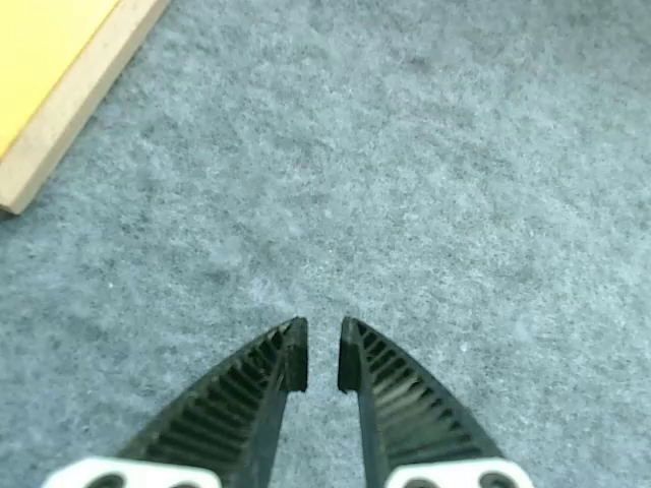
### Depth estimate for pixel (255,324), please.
0.15 m

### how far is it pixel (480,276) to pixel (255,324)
0.08 m

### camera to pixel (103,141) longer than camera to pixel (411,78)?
no

